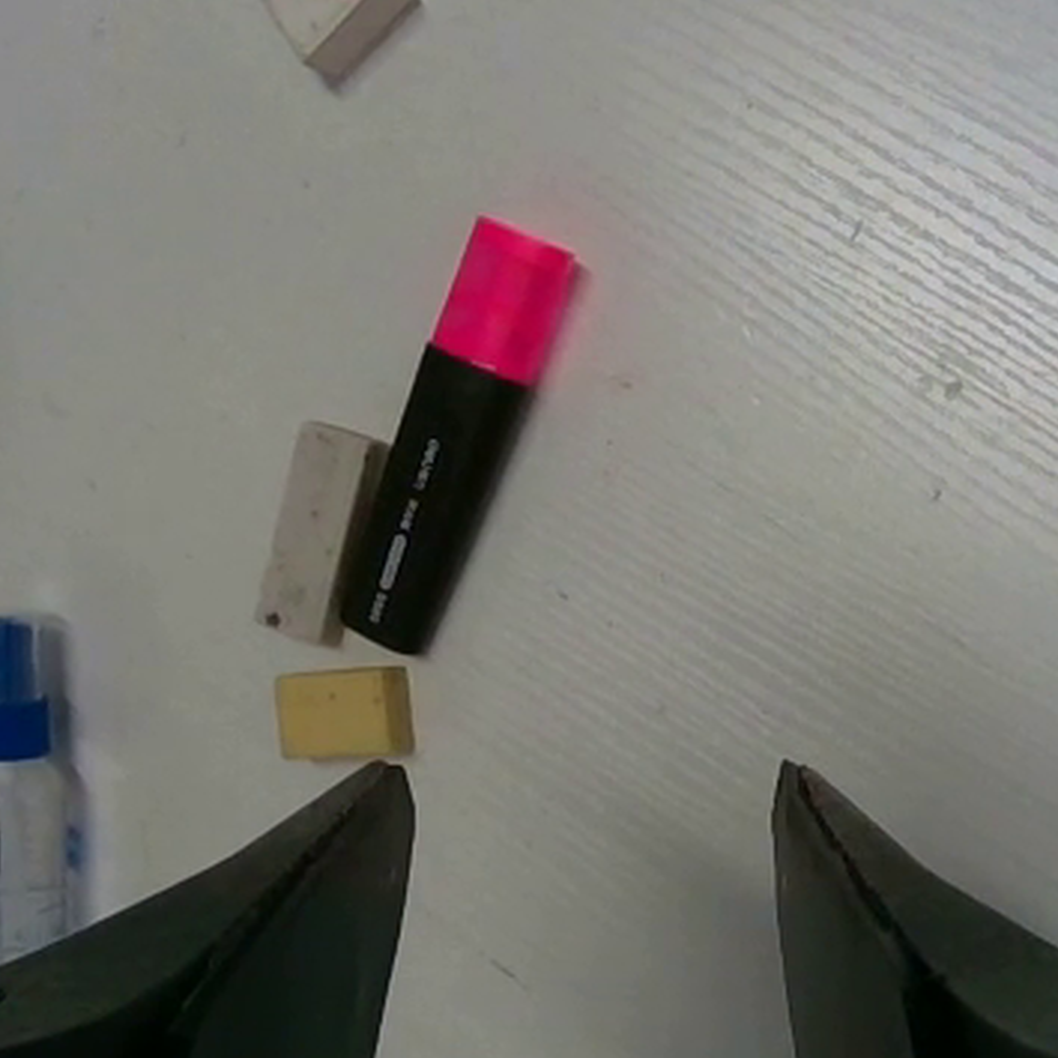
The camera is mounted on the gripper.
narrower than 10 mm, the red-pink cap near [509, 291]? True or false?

false

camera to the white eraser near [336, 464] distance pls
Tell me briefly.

291 mm or so.

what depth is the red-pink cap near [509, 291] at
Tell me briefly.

I'd estimate 269 mm.

